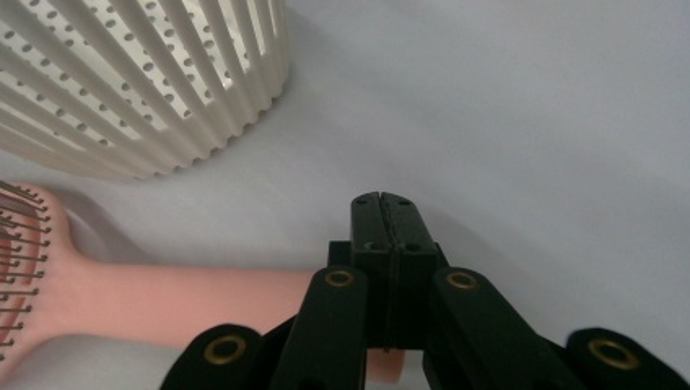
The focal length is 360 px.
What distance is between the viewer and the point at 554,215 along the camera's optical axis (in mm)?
132

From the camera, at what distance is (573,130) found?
0.470 ft

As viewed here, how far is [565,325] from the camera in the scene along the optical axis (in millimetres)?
120

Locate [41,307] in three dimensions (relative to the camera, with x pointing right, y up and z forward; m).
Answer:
(-0.094, -0.035, 0.109)

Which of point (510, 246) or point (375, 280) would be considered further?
point (510, 246)

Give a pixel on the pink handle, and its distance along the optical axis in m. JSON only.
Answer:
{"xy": [165, 299], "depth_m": 0.093}

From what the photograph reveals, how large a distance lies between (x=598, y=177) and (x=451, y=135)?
5.8 centimetres

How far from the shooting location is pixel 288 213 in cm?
13.3

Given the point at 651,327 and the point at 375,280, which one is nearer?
the point at 375,280

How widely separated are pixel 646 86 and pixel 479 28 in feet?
0.243

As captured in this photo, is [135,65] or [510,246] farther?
[510,246]

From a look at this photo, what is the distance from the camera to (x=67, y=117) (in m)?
0.091

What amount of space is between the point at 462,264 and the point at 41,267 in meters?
0.141

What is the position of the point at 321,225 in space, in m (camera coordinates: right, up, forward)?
(-0.009, -0.011, 0.132)

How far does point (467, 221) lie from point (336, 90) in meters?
0.076

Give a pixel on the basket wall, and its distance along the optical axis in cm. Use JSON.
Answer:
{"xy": [139, 83], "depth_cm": 8.8}

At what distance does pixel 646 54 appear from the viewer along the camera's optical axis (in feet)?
0.505

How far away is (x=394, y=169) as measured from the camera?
0.139 meters

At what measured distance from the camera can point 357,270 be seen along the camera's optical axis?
7.2 centimetres
